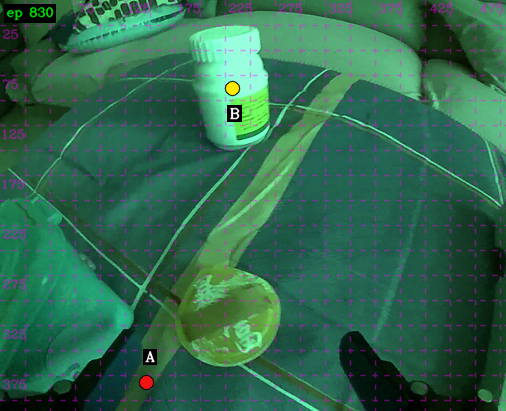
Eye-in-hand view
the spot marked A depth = 10.3 cm.
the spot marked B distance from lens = 17.4 cm.
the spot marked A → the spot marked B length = 18.9 cm.
